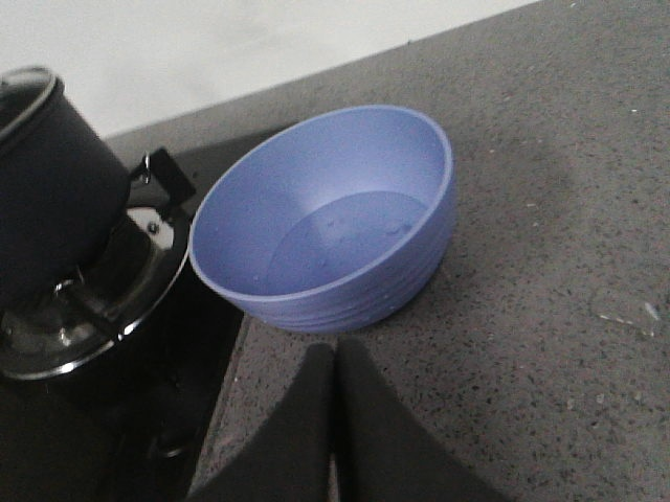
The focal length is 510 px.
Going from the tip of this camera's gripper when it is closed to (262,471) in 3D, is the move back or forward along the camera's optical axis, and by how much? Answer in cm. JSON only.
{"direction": "back", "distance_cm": 5.0}

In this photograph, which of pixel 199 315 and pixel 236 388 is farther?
pixel 199 315

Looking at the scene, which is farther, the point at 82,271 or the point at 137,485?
the point at 82,271

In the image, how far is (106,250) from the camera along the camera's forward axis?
14.03 inches

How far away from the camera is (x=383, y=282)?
0.22 meters

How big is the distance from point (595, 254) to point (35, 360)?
35.7 centimetres

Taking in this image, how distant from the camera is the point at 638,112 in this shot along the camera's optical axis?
0.32 m

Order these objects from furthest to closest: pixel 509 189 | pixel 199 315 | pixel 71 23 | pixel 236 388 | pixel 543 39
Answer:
pixel 71 23 → pixel 543 39 → pixel 199 315 → pixel 509 189 → pixel 236 388

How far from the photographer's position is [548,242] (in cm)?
27.9

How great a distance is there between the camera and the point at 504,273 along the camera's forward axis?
0.28 meters

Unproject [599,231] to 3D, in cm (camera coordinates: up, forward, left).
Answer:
(0.4, 27.1, -13.7)

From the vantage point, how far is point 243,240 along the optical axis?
0.31 metres

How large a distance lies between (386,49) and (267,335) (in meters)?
0.34

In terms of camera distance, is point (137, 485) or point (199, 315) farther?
point (199, 315)

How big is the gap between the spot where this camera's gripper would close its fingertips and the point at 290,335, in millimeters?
189

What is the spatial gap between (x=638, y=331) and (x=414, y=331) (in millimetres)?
102

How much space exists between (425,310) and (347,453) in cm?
19.6

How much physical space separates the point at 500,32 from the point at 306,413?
0.45 meters

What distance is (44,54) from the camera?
57.1 cm

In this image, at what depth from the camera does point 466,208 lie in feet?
1.05

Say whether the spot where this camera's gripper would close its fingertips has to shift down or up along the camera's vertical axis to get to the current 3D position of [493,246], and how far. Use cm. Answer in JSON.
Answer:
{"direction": "up", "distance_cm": 2.8}

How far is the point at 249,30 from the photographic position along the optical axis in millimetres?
521

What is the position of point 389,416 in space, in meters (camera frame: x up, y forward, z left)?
(-0.028, 0.081, -0.008)

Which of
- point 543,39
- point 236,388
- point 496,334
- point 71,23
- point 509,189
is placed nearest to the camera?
point 496,334

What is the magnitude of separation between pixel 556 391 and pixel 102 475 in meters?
0.24

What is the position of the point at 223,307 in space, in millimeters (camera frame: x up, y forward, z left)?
(-45, 338, 76)

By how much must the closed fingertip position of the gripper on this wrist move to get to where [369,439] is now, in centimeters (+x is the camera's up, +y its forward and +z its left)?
(0.3, -4.3, -0.4)
